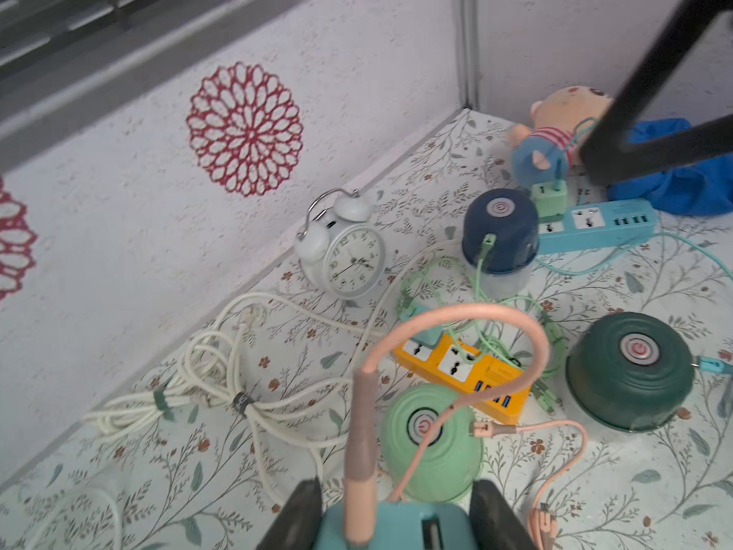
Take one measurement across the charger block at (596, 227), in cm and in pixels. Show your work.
True size ≈ 5.7 cm
Edge pixels: (593, 204), (599, 247)
Apparent size = sqrt((599 - 593)^2 + (247 - 204)^2) = 43 px
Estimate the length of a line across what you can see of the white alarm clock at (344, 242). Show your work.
True size ≈ 11.1 cm
Edge pixels: (305, 225), (384, 260)
Apparent size = sqrt((384 - 305)^2 + (260 - 225)^2) = 86 px
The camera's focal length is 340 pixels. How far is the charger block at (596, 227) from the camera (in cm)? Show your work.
Depth = focal length * true size / apparent size = 340 * 5.7 / 43 = 45.1 cm
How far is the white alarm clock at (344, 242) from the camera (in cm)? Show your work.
Depth = focal length * true size / apparent size = 340 * 11.1 / 86 = 43.9 cm
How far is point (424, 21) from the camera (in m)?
0.585
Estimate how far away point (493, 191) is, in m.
0.402
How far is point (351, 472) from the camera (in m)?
0.075
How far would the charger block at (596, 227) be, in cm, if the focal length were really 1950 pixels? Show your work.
Depth = focal length * true size / apparent size = 1950 * 5.7 / 43 = 258.5 cm
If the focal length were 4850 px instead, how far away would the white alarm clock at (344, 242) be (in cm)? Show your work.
Depth = focal length * true size / apparent size = 4850 * 11.1 / 86 = 626.0 cm
